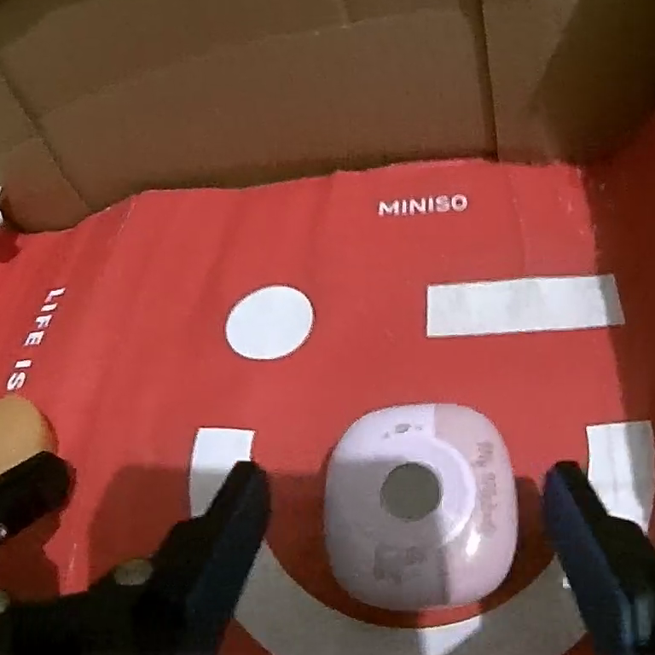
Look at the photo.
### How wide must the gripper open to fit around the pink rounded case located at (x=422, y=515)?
roughly 1.7 inches

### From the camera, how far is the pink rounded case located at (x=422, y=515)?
roughly 4.2 inches

